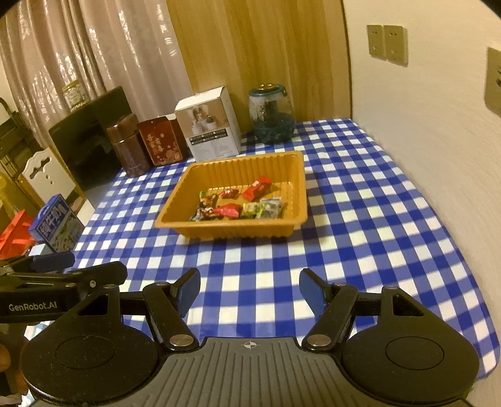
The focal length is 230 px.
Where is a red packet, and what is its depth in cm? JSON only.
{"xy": [260, 187], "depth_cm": 49.2}
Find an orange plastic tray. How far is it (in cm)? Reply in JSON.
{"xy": [284, 168], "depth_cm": 51.1}
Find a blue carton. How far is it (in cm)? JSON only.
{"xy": [56, 226], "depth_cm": 77.8}
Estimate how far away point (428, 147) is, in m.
0.352
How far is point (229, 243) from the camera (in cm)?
43.3
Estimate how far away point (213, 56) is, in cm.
57.8
